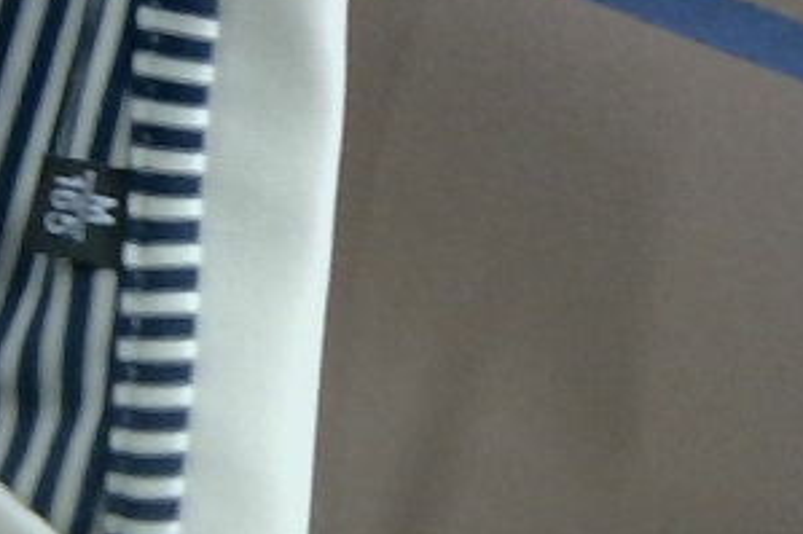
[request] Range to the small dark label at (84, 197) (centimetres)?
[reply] 17.5 centimetres
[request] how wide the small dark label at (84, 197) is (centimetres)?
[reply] 1.2 centimetres
